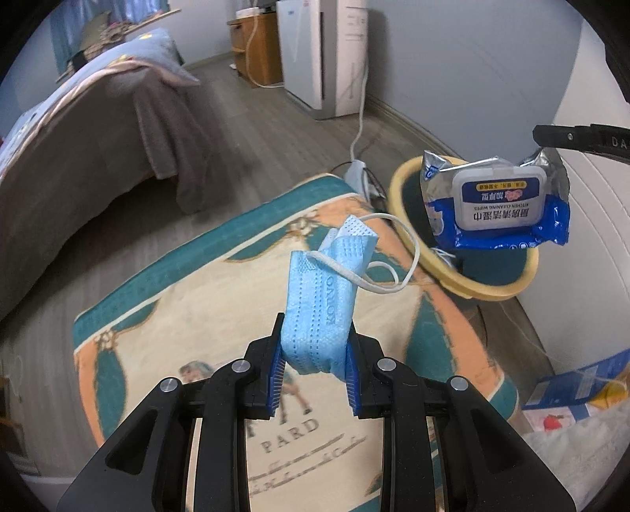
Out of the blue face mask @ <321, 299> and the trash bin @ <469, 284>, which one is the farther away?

Comparing how far the blue face mask @ <321, 299> and the trash bin @ <469, 284> are from the camera, the farther is the trash bin.

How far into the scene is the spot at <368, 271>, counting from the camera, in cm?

The distance from the camera to the spot at <368, 271> is 27.2 centimeters.

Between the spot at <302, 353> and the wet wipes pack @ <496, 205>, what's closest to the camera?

In the comparison between the spot at <302, 353> and the wet wipes pack @ <496, 205>, the closer to the camera is the spot at <302, 353>.

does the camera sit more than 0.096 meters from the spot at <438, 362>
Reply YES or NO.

YES.

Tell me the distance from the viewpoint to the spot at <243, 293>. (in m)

The spot at <243, 293> sits 0.269 meters from the camera.

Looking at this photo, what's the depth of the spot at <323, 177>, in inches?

The distance between the lens and the spot at <323, 177> is 14.1 inches.

